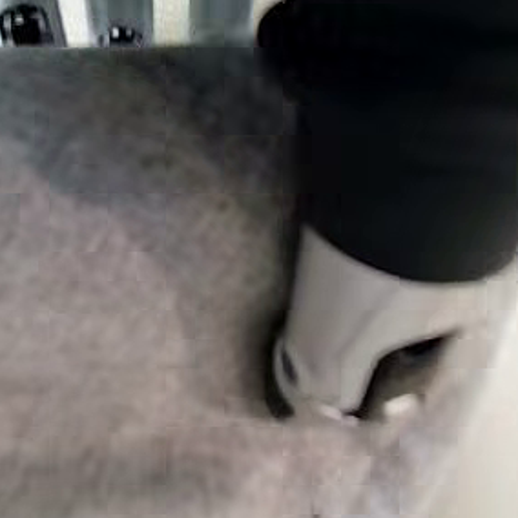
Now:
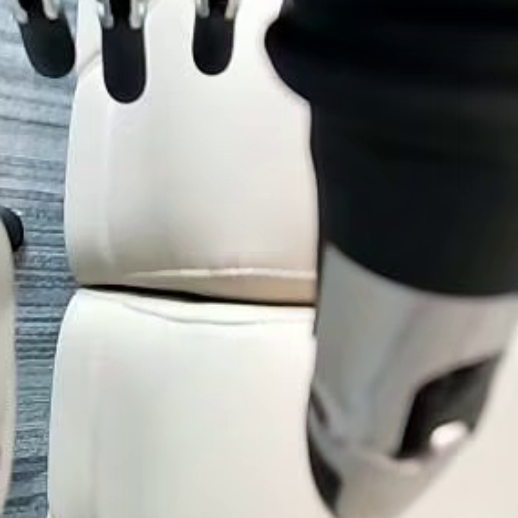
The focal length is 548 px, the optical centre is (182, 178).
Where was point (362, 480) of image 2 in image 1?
on the gripper
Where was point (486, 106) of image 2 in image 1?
on the gripper
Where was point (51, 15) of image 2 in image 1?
moved
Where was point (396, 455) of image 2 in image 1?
on the gripper
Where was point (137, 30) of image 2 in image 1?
moved
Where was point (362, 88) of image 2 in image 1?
on the gripper
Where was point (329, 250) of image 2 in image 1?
on the gripper
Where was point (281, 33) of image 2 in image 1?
on the gripper
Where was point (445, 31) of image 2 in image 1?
on the gripper
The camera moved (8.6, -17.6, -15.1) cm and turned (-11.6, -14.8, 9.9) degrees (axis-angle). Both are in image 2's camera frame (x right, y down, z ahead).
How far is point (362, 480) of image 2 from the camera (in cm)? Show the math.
Same point in image 1: it moves with the camera, so can't triangulate
Estimated depth: about 8.2 cm
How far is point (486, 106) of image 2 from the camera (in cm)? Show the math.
Same point in image 1: it moves with the camera, so can't triangulate
Estimated depth: about 5.1 cm
